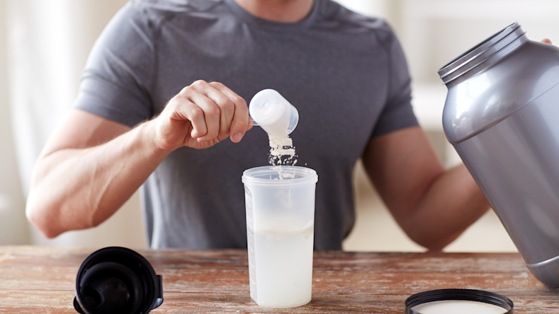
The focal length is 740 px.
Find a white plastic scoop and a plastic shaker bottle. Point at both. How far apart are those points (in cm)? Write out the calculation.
White plastic scoop: pixel (273, 113), depth ≈ 90.9 cm
Plastic shaker bottle: pixel (280, 234), depth ≈ 92.7 cm
Offset across the image ≈ 15.0 cm
Depth offset = 92.7 − 90.9 = 1.8 cm
Total distance = √(offset across the image² + depth offset²) = √(15.0² + 1.8²) = 15.1 cm
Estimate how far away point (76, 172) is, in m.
1.153
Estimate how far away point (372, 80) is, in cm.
138.1
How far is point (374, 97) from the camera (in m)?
1.378
